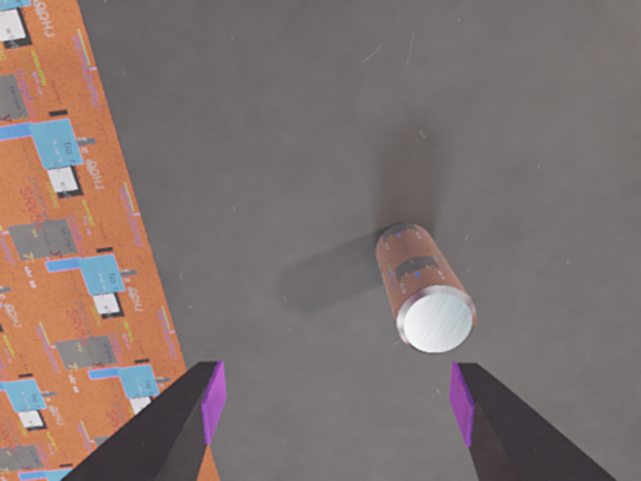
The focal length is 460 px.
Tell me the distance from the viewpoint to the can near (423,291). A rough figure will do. around 30 centimeters
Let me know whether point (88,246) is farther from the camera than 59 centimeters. yes
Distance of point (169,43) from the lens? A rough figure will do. around 37 centimeters
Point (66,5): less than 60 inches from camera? yes
